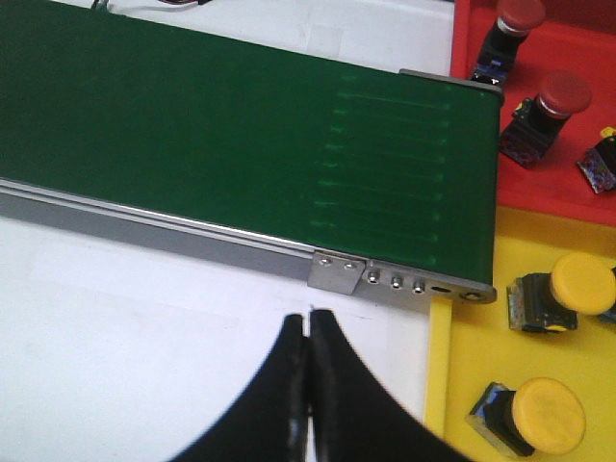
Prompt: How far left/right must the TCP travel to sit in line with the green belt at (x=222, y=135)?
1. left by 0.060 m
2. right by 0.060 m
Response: 1.

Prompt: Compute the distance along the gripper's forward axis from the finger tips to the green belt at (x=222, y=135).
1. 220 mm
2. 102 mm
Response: 1.

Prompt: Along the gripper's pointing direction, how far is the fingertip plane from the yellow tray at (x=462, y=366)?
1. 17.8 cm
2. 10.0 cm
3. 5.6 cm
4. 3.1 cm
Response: 1.

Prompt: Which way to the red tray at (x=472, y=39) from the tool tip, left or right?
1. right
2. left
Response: 1.

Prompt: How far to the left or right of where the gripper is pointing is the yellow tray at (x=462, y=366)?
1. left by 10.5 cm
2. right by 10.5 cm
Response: 2.

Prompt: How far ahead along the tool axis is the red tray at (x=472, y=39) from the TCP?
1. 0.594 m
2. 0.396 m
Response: 2.

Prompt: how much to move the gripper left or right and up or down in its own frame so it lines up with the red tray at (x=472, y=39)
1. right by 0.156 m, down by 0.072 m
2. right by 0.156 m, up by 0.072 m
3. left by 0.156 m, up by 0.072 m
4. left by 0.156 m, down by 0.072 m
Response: 2.

